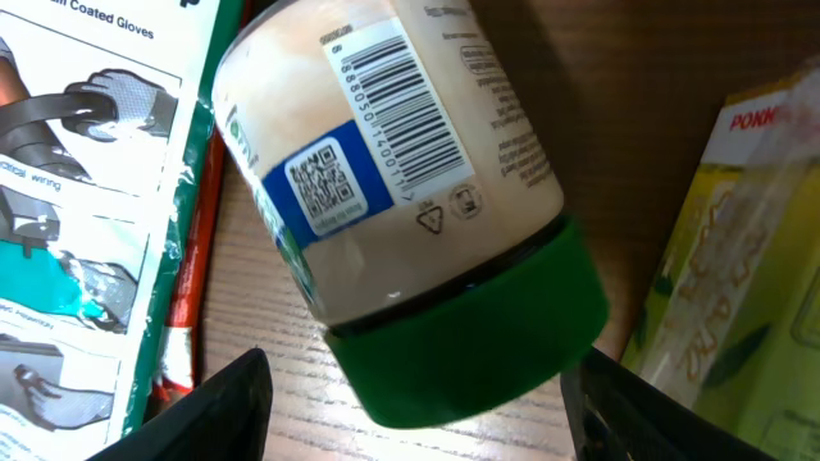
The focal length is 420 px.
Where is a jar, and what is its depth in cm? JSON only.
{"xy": [374, 123], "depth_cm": 7.1}
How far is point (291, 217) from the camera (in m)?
0.078
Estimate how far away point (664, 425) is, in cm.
5.9
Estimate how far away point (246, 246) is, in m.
0.150
